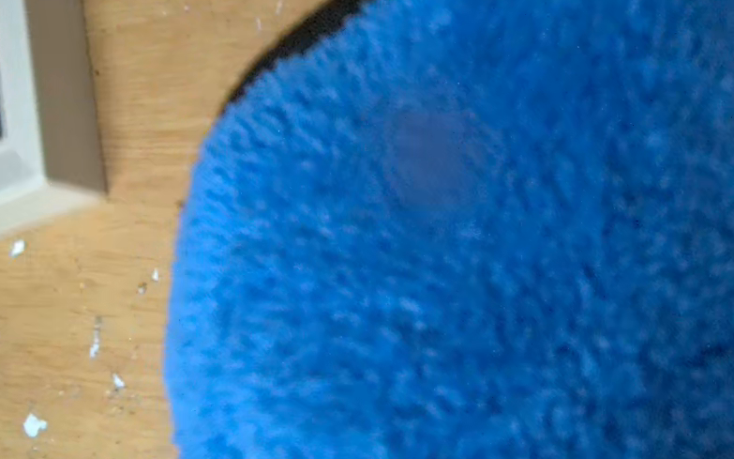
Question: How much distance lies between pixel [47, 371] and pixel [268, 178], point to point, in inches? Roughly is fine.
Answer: 6 inches

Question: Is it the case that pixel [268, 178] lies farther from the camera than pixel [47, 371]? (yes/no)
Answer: no

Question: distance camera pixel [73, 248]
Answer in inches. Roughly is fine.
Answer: 8 inches

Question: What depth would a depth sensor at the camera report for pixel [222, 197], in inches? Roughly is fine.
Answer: 3 inches

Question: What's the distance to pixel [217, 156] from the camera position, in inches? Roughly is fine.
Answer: 3 inches

